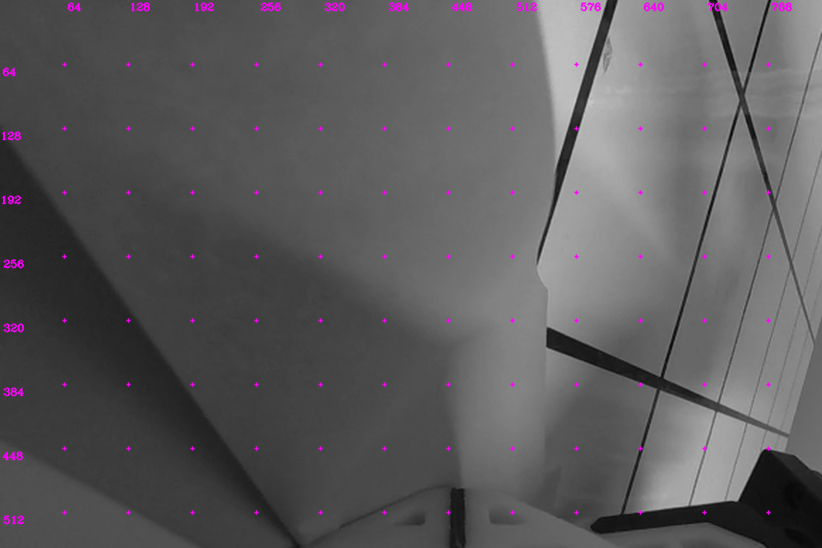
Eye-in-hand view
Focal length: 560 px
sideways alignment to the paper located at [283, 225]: 0.020 m left.
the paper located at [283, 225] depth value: 0.061 m.
